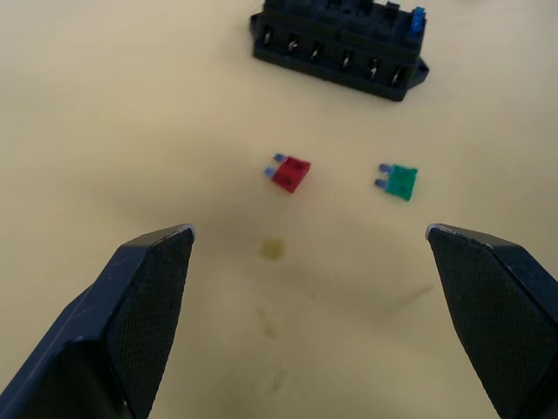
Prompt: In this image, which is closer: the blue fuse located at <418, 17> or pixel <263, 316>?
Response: Pixel <263, 316> is in front.

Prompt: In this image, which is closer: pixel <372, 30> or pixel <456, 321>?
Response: Pixel <456, 321> is in front.

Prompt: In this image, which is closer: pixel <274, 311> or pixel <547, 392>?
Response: Pixel <547, 392> is in front.

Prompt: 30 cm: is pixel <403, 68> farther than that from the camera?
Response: no

